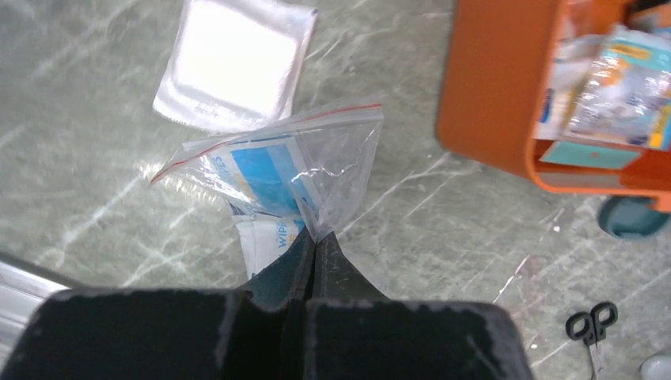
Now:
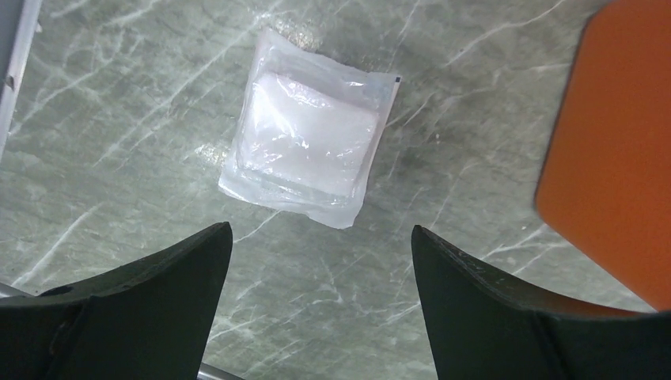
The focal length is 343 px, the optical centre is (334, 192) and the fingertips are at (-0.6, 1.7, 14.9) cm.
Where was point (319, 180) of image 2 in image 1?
[248, 99]
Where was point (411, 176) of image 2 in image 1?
[331, 104]
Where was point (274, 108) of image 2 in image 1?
[207, 27]
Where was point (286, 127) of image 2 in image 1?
[217, 46]
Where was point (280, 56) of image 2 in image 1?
out of view
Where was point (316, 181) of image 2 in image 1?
[246, 100]
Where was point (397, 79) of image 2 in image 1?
[315, 11]
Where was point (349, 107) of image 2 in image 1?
[274, 31]
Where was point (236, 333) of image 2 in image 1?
[168, 267]
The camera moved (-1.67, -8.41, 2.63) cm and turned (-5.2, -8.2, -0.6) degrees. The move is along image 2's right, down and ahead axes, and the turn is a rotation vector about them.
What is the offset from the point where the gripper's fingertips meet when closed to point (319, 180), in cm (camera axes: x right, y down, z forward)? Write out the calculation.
In image 1: (248, 99)
Lens distortion: small
Without the rotation = (248, 99) rotated by (5.2, 8.2, 0.6) degrees = (298, 67)
Disparity in y = 67 − 180 = -113 px
Pixels from centre = 67 − 192 = -125 px
Depth = (focal length × move down − pixels from centre × move ahead) ÷ disparity = (343 × (-8.41) − (-125) × 2.63) ÷ (-113) = (-2884.63 − (-328.75)) ÷ (-113) = -2555.88 ÷ (-113) = 22.6 cm
Right of the camera = (x − centre x) × depth ÷ focal length = (319 − 334) × 22.6 ÷ 343 = -1.0 cm
Down from the camera = (y − centre y) × depth ÷ focal length = (180 − 192) × 22.6 ÷ 343 = -0.8 cm
Offset = (right, down, depth) − fingertips = (-1.0, -0.8, 22.6) − (-0.6, 1.7, 14.9) = (-0.4, -2.5, 7.7) cm
Is that point where the fingertips would close? no
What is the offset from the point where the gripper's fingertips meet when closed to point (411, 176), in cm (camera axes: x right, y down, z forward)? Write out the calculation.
In image 1: (331, 104)
Lens distortion: small
Without the rotation = (331, 104) rotated by (5.2, 8.2, 0.6) degrees = (382, 69)
Disparity in y = 69 − 176 = -107 px
Pixels from centre = 69 − 192 = -123 px
Depth = (focal length × move down − pixels from centre × move ahead) ÷ disparity = (343 × (-8.41) − (-123) × 2.63) ÷ (-107) = (-2884.63 − (-323.49)) ÷ (-107) = -2561.14 ÷ (-107) = 23.9 cm
Right of the camera = (x − centre x) × depth ÷ focal length = (411 − 334) × 23.9 ÷ 343 = 5.4 cm
Down from the camera = (y − centre y) × depth ÷ focal length = (176 − 192) × 23.9 ÷ 343 = -1.1 cm
Offset = (right, down, depth) − fingertips = (5.4, -1.1, 23.9) − (-0.6, 1.7, 14.9) = (6.0, -2.8, 9.0) cm
Is that point where the fingertips would close? no
